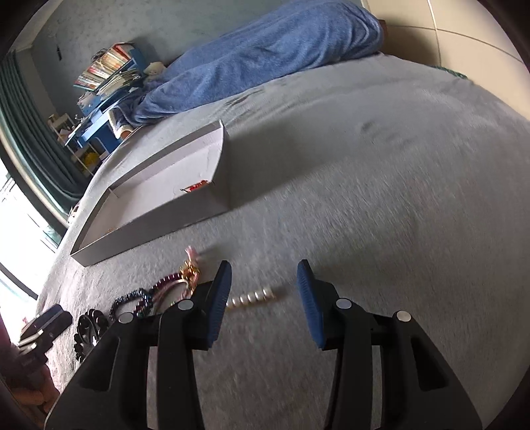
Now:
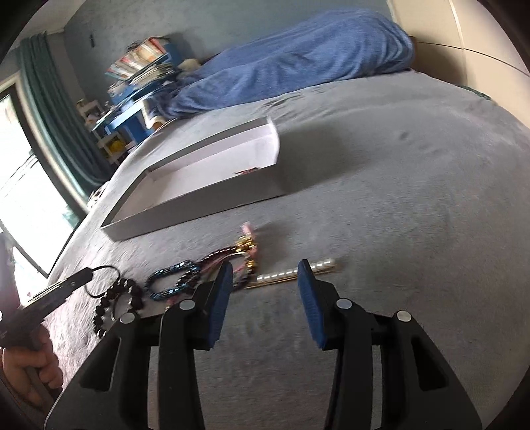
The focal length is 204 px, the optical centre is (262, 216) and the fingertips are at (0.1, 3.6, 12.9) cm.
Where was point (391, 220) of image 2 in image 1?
[344, 234]
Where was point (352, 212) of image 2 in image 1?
[299, 227]
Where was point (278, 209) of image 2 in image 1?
[223, 228]
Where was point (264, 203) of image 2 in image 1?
[210, 221]
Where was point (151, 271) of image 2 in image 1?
[114, 298]
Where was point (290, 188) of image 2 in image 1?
[235, 202]
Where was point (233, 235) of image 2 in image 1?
[179, 260]
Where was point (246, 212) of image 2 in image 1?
[193, 233]
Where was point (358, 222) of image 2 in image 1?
[304, 239]
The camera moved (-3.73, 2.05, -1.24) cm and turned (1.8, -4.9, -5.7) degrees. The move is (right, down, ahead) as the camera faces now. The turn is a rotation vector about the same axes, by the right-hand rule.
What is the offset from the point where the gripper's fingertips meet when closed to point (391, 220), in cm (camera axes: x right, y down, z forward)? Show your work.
Match in image 1: (344, 234)
Lens distortion: large, but it mostly cancels out here
Without the rotation = (344, 234) rotated by (-1.8, 4.9, 5.7) degrees = (363, 251)
Parallax in y = 251 - 220 = 31 px
Pixels from centre = 251 - 216 = 35 px
Depth = (focal length * move down - pixels from centre * move ahead) / parallax = (204 * 2.05 - 35 * (-1.24)) / 31 = (418.2 - (-43.4)) / 31 = 461.6 / 31 = 14.9 cm
Right of the camera ~ 11.0 cm
Down from the camera ~ 0.3 cm
Offset = (right, down, depth) - fingertips = (11.0, 0.3, 14.9) - (0.1, 3.6, 12.9) = (10.9, -3.3, 2.0) cm
Would the fingertips close on that exact spot? no
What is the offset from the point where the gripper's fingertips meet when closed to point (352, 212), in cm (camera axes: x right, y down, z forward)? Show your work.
Match in image 1: (299, 227)
Lens distortion: too large to triangulate
Depth ~ 16.4 cm
Right of the camera ~ 7.8 cm
Down from the camera ~ -0.4 cm
Offset = (right, down, depth) - fingertips = (7.8, -0.4, 16.4) - (0.1, 3.6, 12.9) = (7.7, -4.0, 3.5) cm
Would the fingertips close on that exact spot? no
